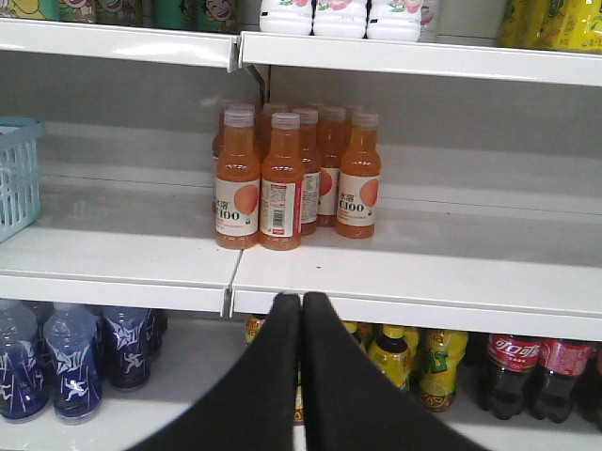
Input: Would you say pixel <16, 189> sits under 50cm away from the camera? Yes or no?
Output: no
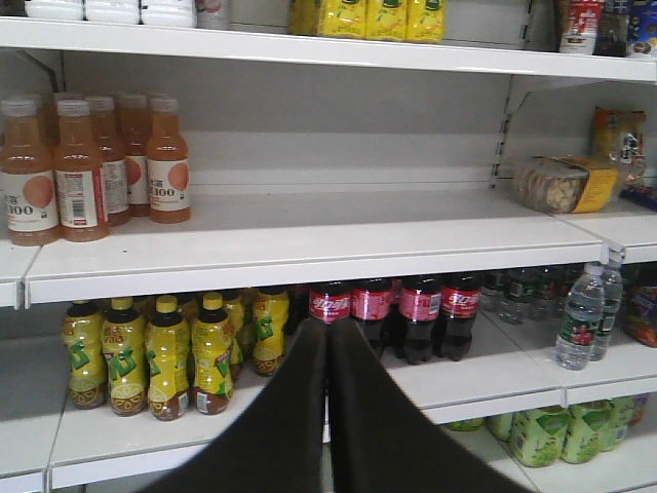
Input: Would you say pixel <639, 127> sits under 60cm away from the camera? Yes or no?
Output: no
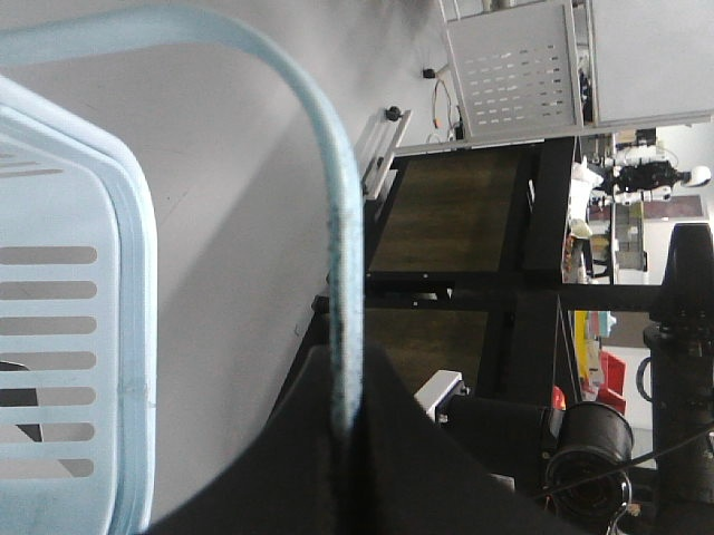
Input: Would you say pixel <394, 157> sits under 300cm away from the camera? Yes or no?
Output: yes
